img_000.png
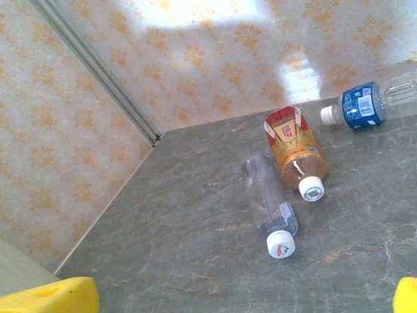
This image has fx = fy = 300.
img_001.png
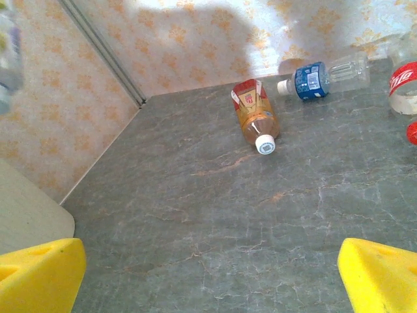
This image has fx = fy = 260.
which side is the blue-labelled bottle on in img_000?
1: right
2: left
1
